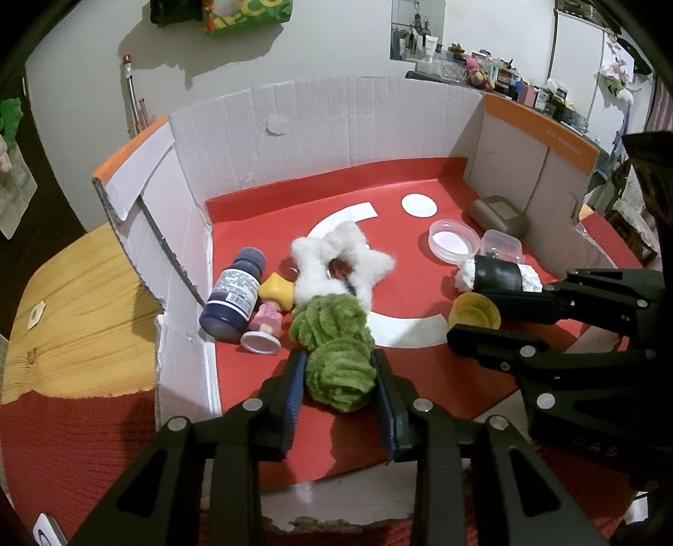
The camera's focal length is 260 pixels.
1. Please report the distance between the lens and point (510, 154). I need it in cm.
The camera depth at point (510, 154) is 17.1 centimetres.
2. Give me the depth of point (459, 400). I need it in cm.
The camera sees point (459, 400) at a depth of 11.3 centimetres.
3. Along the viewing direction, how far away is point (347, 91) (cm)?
Judging by eye, point (347, 91) is 15.4 centimetres from the camera.
